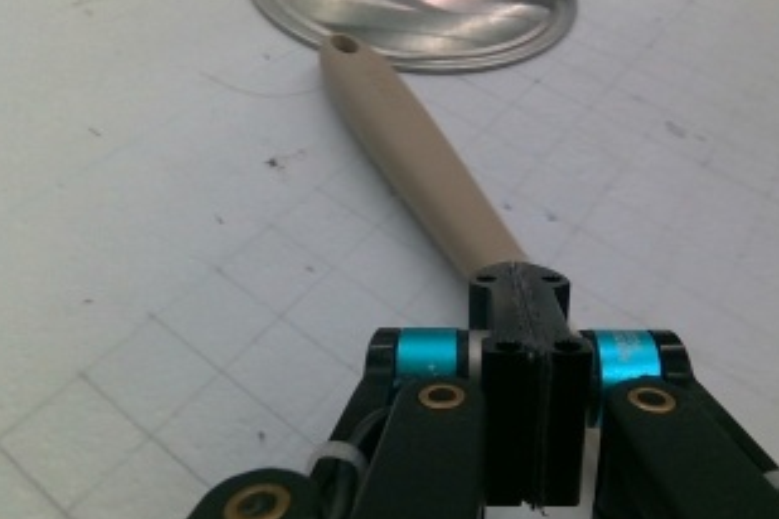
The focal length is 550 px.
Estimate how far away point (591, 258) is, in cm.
16.5
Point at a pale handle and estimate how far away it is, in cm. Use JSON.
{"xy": [384, 114], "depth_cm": 17.1}
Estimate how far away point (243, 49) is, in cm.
20.6
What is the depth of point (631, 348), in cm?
7.6
